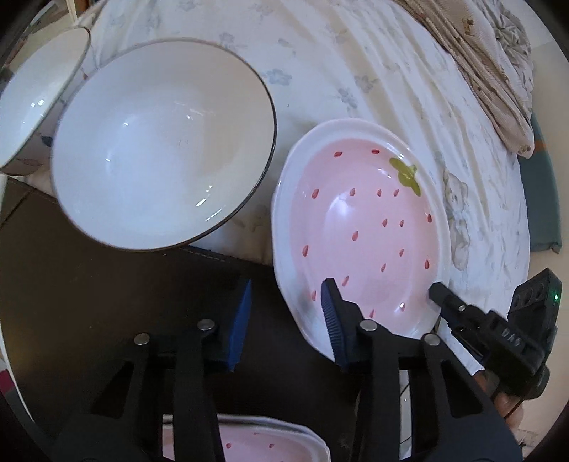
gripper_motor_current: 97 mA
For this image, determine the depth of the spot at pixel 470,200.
23.9cm.
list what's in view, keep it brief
pink dishes, white bowls, printed fabric, dark surface, black gripper fingers
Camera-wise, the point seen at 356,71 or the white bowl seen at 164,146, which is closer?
The white bowl.
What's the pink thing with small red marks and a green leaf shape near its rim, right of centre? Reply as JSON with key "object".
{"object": "strawberry-style plate"}
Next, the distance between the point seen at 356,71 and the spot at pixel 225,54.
16.1cm.
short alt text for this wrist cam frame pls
Gripper over dishes on printed fabric
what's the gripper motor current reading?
The gripper motor current reads 97 mA.
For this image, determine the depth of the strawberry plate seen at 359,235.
17.0cm.
